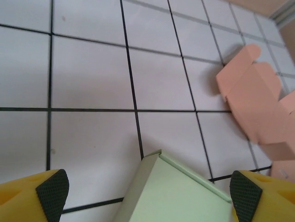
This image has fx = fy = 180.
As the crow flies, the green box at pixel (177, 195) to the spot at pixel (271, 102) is 32.0 cm.
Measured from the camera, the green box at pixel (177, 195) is 17.7 cm away.
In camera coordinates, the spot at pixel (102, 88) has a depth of 22.7 cm.
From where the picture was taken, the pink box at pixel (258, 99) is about 35.6 cm away.
